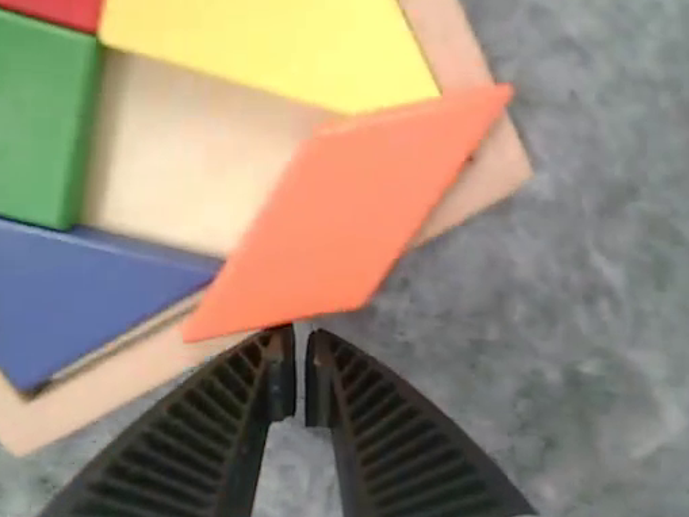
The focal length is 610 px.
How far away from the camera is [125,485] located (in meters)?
0.081

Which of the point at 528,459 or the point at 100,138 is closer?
the point at 100,138

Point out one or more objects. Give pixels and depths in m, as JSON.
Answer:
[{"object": "orange parallelogram", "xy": [343, 215], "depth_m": 0.108}]

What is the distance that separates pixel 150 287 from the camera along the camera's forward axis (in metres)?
0.119

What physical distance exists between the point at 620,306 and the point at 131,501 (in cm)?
10.8

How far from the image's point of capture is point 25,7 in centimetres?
10.2

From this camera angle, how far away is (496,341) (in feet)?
0.452

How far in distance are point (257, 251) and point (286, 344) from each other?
2.1 cm

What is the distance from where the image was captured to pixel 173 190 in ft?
0.398

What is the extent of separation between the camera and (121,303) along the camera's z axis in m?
0.120

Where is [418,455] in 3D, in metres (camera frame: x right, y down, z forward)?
(0.011, 0.030, 0.094)

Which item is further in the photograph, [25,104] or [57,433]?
[57,433]

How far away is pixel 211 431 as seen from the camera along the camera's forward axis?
0.094 meters

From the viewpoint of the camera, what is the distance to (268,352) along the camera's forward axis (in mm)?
115

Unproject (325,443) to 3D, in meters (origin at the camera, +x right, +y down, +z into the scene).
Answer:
(-0.004, 0.043, 0.142)

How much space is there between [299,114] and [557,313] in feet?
0.235

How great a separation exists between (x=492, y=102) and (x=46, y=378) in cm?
10.2
